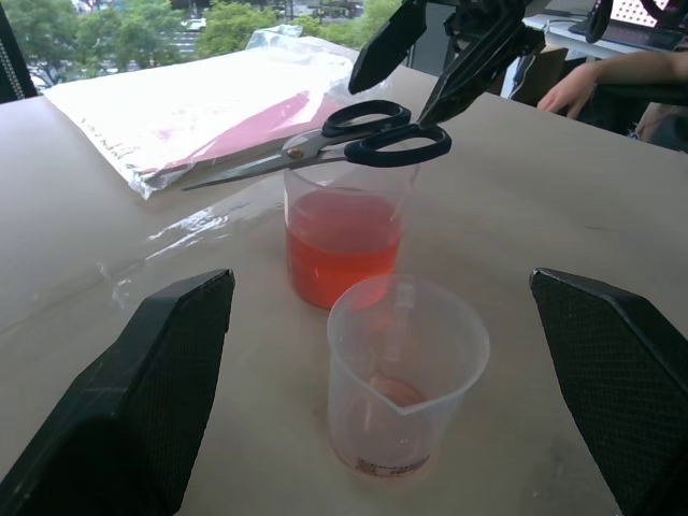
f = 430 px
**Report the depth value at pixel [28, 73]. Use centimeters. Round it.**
Around 64 centimetres.

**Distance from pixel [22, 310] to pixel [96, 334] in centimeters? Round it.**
Straight line: 6 centimetres.

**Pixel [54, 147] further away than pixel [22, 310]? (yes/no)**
yes

